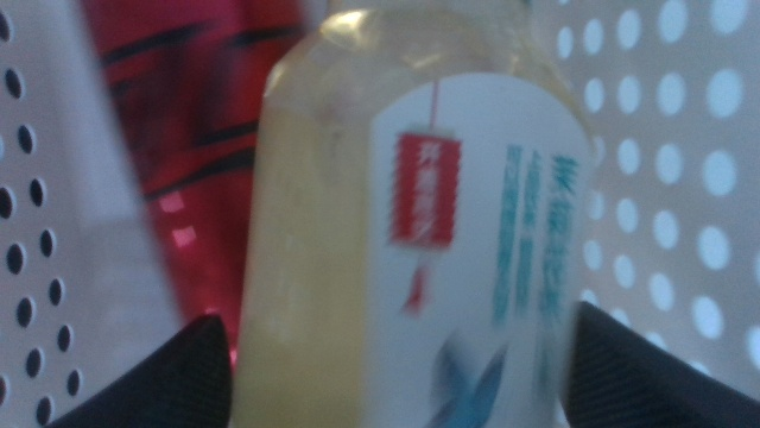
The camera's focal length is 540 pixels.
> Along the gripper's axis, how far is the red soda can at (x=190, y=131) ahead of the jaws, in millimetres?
Roughly 72mm
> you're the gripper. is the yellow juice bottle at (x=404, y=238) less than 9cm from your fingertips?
Yes
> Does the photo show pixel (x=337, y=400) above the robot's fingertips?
No
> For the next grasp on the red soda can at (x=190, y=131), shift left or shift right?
Left
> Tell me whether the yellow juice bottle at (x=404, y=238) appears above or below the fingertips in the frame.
Above
